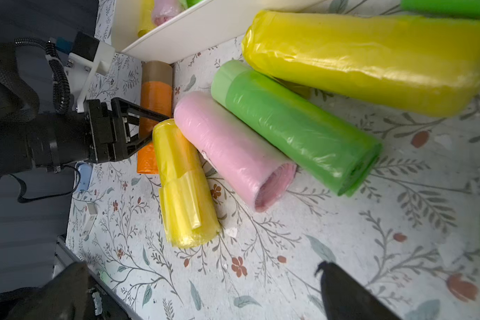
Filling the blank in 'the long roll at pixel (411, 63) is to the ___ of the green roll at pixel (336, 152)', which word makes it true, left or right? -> right
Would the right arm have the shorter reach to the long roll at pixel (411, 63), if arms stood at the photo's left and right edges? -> yes
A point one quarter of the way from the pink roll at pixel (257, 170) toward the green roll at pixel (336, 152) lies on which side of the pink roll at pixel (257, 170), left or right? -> right
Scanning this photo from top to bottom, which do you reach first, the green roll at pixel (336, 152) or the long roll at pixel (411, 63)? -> the long roll
